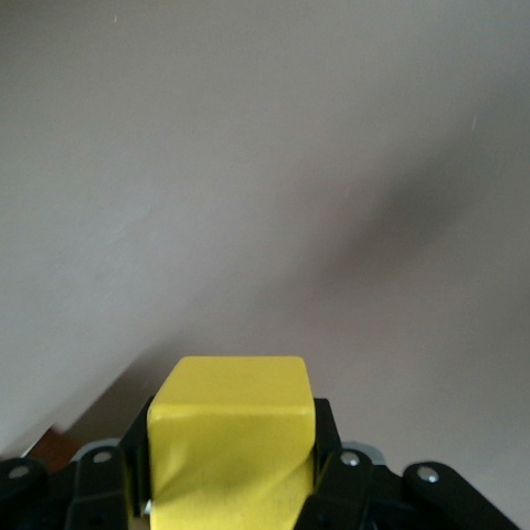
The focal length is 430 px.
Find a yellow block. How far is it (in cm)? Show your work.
Position in the image: (230, 419)
Edge pixels: (150, 443), (314, 443)
Size in the image = 314 - 150 = 164 px
Actual size: about 4.8 cm
Distance from the camera = focal length * actual size / size in the image = 430 * 4.8 / 164 = 12.6 cm
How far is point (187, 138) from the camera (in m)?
0.39
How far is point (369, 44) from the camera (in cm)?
37.7
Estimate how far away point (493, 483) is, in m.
0.46
